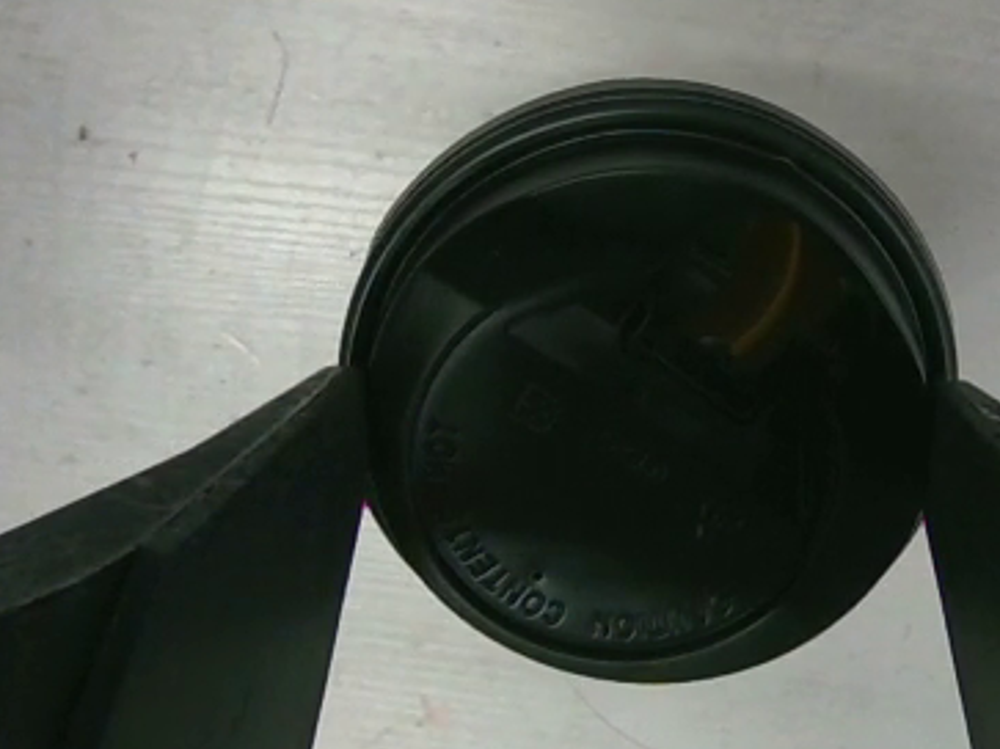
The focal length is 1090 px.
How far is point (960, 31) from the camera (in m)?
0.229
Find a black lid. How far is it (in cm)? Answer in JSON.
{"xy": [648, 329], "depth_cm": 13.9}
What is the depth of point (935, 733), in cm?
29.0
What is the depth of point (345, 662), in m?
0.281
